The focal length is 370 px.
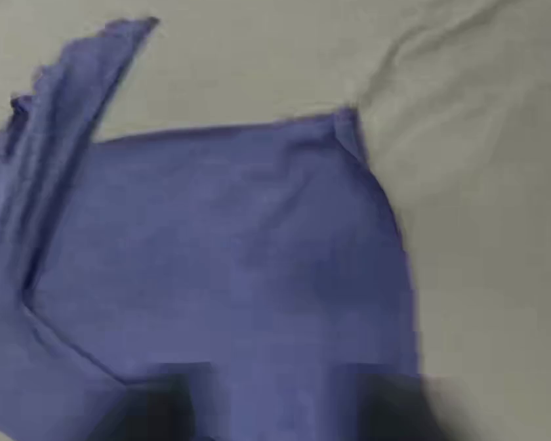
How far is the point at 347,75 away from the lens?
378 mm

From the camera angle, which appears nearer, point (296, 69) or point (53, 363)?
point (53, 363)

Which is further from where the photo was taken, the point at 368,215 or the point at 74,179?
the point at 74,179

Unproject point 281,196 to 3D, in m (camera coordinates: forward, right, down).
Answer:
(0.316, 0.005, -0.020)

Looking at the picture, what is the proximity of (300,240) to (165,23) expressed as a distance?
417mm

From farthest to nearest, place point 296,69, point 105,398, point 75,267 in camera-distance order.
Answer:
point 296,69 > point 75,267 > point 105,398

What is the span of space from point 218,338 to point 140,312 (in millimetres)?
72

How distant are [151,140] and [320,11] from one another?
0.926ft

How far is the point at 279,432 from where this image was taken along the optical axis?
236mm

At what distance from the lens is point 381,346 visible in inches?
9.80

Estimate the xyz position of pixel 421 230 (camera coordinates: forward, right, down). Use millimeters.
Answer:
(284, 117, 9)

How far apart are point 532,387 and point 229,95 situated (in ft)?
1.295

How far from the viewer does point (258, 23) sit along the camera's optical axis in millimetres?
452

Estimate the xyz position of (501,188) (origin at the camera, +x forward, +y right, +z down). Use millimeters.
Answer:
(286, 197, -26)

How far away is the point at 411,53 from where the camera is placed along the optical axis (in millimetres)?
381

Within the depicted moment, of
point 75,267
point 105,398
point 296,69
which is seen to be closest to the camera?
point 105,398

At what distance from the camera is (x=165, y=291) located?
0.295 m

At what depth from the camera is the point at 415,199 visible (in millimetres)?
297

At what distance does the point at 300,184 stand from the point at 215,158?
9.0cm

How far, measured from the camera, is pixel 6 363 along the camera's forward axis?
0.281 metres

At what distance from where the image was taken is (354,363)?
0.248m

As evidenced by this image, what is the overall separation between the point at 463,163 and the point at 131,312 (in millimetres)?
315

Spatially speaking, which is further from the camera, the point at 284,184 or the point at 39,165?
the point at 39,165
